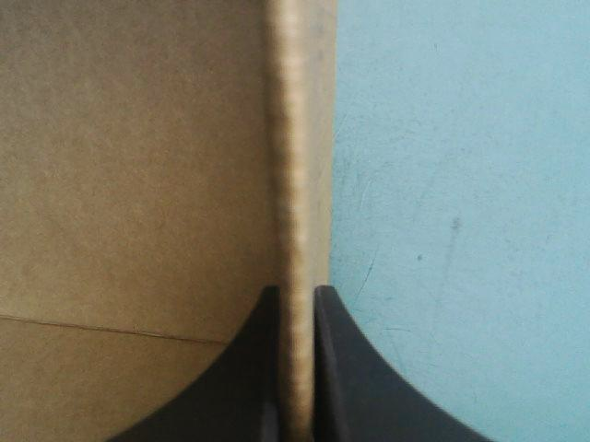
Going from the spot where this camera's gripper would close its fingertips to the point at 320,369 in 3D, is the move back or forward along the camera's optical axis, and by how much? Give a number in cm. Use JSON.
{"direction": "back", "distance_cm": 3.7}

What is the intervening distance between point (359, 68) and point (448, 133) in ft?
0.289

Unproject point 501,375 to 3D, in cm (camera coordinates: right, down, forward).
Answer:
(14.8, 12.6, 32.9)

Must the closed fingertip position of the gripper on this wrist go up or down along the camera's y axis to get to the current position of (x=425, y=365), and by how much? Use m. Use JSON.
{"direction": "down", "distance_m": 0.087}

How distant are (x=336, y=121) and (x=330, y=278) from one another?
0.409 ft

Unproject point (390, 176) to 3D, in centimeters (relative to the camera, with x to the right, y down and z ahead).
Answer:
(7.5, -1.8, 35.6)

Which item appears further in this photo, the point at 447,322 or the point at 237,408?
the point at 447,322

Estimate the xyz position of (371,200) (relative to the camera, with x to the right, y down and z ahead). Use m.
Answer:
(0.060, 0.001, 0.353)

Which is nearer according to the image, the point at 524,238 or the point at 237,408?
the point at 237,408

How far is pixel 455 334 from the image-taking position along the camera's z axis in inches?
13.15

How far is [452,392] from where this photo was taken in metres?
0.327

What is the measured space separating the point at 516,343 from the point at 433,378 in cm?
6.6

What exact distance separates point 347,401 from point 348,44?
347mm

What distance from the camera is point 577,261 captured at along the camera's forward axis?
0.343 m

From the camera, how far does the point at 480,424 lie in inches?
12.71

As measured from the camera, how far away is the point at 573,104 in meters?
0.366

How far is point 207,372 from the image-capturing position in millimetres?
77

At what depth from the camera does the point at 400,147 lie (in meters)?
0.360

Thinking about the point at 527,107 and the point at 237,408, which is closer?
the point at 237,408

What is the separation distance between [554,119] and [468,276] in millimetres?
145

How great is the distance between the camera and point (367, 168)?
1.172ft

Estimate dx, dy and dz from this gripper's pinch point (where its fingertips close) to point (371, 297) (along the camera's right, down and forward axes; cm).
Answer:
(5.7, 4.1, 21.7)

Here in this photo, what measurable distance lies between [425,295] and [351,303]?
2.17 inches

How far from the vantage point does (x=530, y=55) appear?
37.4cm

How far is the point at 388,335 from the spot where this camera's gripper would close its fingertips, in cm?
23.3
